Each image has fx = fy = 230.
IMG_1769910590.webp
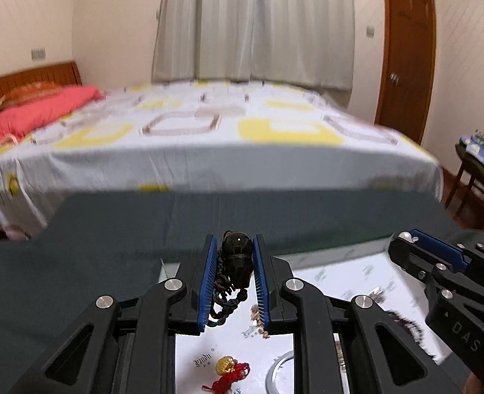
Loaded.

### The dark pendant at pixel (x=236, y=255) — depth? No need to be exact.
Approx. 11cm.

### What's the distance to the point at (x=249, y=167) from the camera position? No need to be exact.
Approx. 47cm.

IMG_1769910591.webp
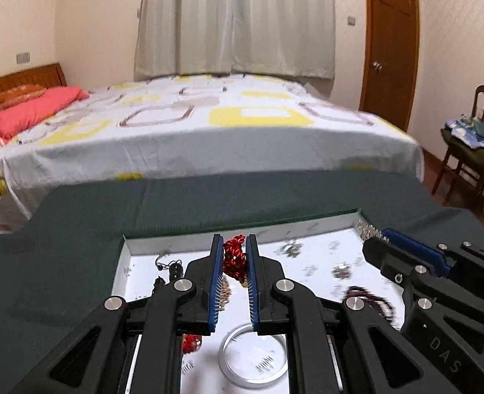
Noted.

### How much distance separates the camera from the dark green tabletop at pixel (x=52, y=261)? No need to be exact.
Approx. 23cm.

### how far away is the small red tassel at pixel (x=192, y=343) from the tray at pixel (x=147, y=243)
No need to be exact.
Approx. 14cm.

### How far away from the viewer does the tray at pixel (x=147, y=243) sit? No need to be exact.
Approx. 26cm.

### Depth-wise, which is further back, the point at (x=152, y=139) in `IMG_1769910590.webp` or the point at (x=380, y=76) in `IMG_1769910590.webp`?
The point at (x=380, y=76) in `IMG_1769910590.webp`.

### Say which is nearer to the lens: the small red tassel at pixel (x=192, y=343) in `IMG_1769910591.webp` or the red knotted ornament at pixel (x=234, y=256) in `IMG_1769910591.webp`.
The red knotted ornament.

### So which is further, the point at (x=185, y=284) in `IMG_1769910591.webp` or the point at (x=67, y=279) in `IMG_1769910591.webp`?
The point at (x=67, y=279) in `IMG_1769910591.webp`.

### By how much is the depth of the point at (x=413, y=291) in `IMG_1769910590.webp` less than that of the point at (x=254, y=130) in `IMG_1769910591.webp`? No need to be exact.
25cm.

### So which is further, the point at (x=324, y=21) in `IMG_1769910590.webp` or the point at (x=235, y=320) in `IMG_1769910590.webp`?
The point at (x=324, y=21) in `IMG_1769910590.webp`.

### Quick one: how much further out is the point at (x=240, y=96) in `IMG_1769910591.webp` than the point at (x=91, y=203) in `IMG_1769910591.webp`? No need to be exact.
Approx. 44cm.

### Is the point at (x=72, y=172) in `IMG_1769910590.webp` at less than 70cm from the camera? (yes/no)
Yes.

